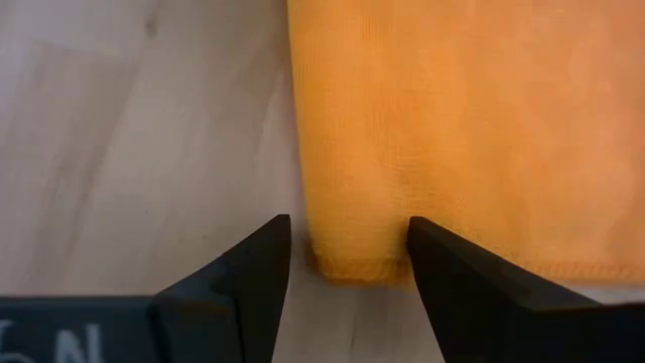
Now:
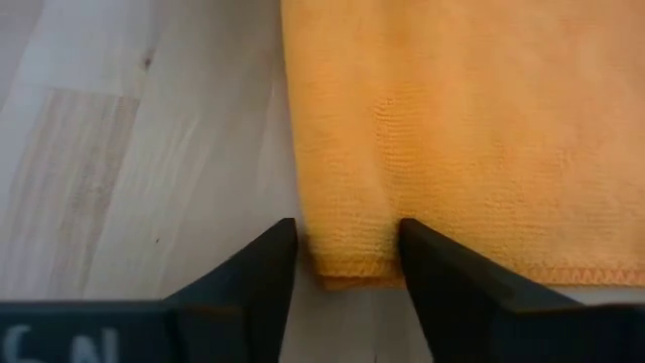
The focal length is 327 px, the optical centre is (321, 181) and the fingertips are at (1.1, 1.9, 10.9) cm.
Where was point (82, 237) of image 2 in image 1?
[67, 208]
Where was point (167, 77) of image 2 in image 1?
[169, 49]
